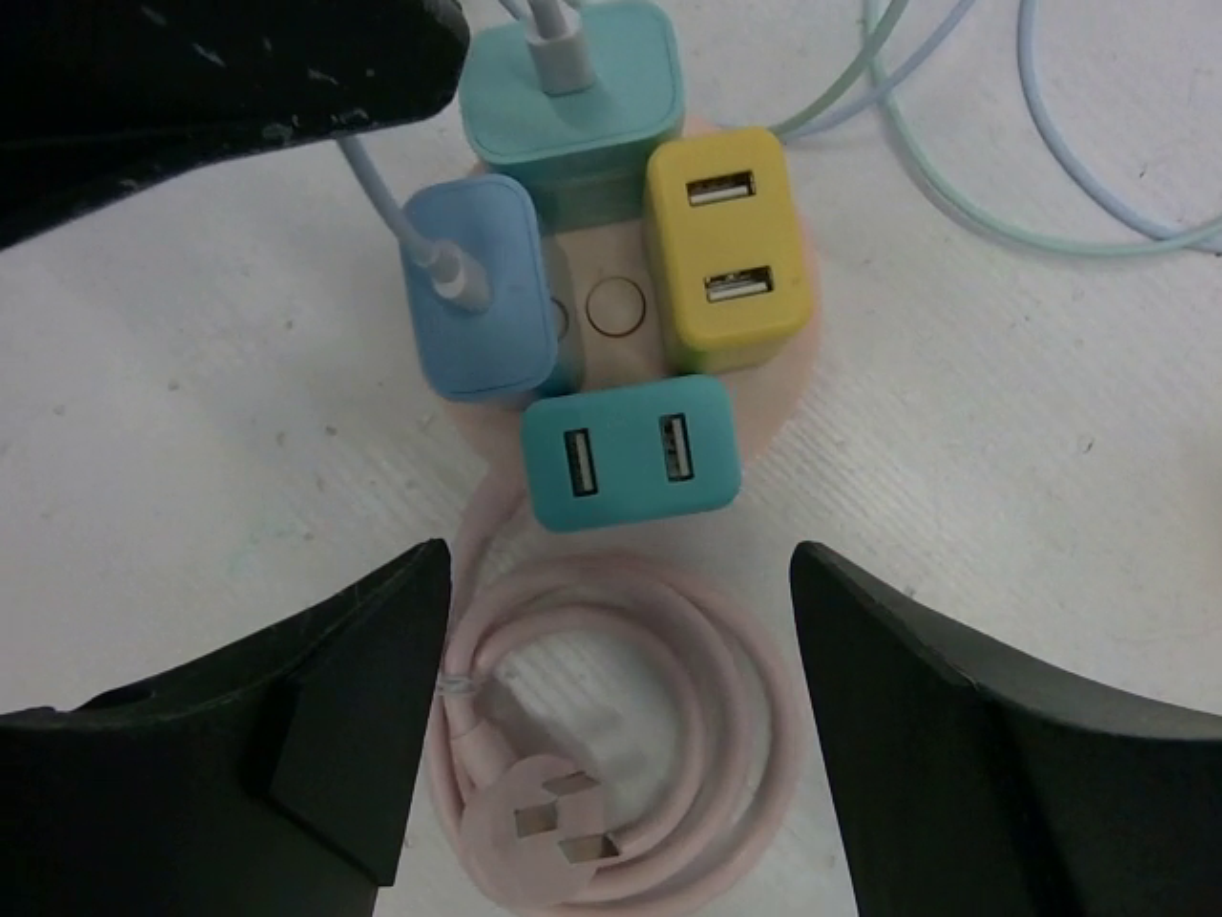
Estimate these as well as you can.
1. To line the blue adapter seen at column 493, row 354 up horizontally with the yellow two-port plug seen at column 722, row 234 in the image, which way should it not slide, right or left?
Left.
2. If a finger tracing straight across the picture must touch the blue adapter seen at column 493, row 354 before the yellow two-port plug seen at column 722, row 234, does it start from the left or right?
Left.
